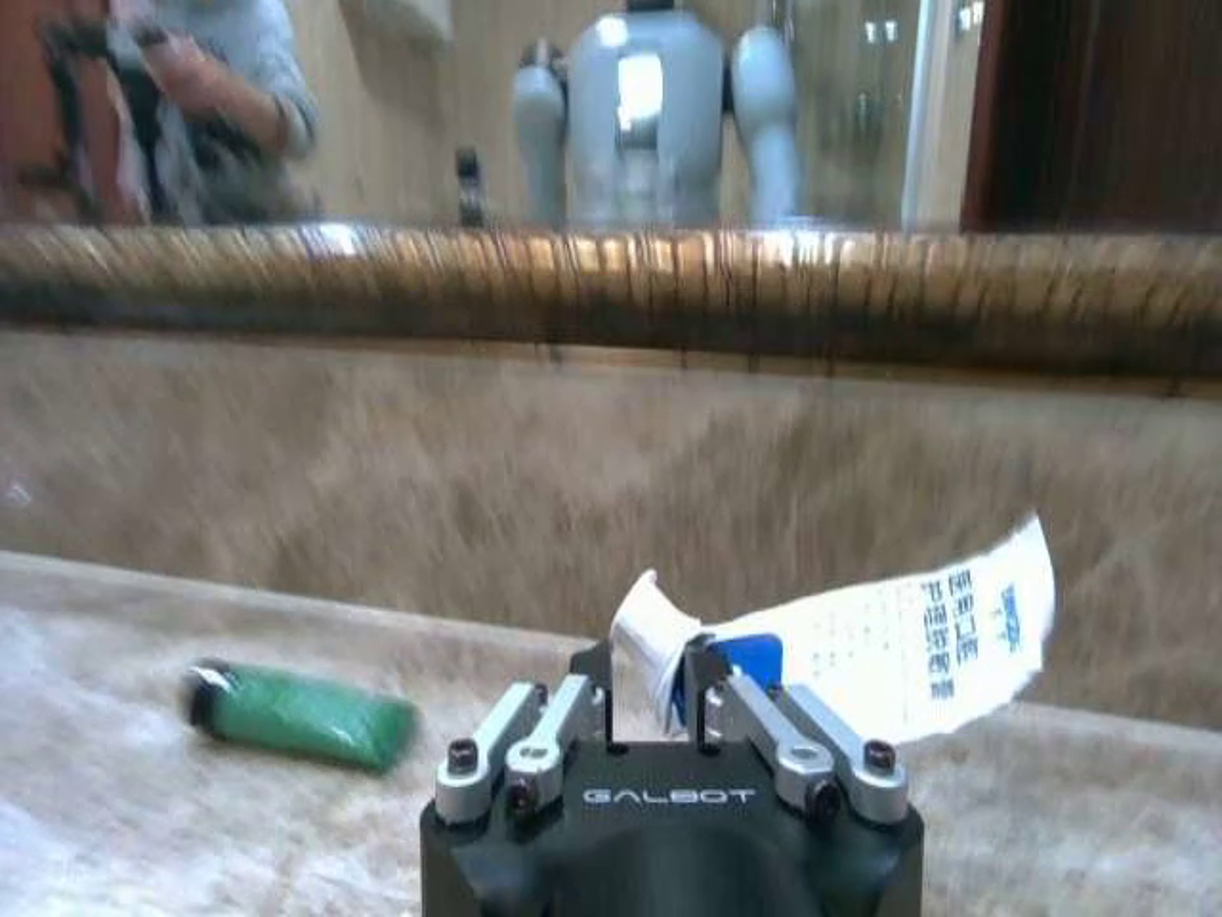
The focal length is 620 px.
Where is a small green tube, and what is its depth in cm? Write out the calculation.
Location: (281, 711)
Opposite edges: (186, 691), (406, 738)
Apparent size = √((406 − 186)² + (738 − 691)²) = 225 px
True size ≈ 10.1 cm
Depth = focal length × true size / apparent size = 620 × 10.1 / 225 = 27.8 cm
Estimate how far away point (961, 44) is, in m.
1.463
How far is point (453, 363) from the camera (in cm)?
36.2
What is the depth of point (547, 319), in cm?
34.4
